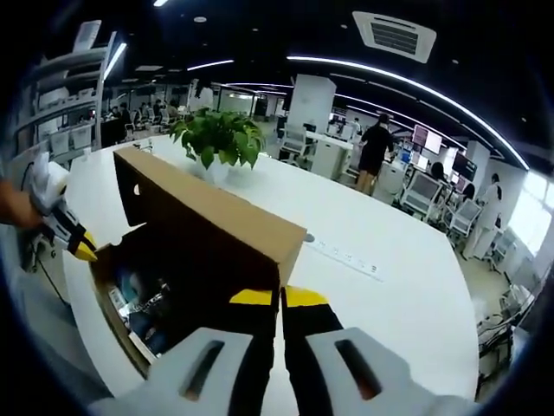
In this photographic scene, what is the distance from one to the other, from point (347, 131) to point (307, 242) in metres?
5.24

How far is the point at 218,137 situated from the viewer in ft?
1.89

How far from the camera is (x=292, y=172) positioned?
39.21 inches

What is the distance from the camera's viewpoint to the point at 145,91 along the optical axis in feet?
13.56

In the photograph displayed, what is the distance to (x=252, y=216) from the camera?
11.8cm

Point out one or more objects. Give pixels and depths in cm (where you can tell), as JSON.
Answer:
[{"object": "potted plant", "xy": [216, 139], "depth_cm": 57.7}, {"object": "lid", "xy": [199, 230]}]

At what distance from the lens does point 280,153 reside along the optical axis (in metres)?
3.64

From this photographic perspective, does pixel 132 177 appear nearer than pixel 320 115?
Yes

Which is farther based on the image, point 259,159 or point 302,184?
point 259,159

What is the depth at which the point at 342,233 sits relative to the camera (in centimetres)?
55.8

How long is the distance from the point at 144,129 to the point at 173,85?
1.95 meters

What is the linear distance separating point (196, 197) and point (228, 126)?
0.54 metres

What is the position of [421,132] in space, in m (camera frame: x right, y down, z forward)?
(2.385, -1.204, 2.140)

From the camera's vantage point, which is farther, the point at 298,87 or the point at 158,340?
the point at 298,87

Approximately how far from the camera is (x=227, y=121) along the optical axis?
0.56 m

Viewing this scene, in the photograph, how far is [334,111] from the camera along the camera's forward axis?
5.46 m

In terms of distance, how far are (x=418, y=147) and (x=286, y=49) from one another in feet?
11.92

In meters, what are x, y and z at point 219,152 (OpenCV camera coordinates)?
(-0.197, -0.175, 0.576)
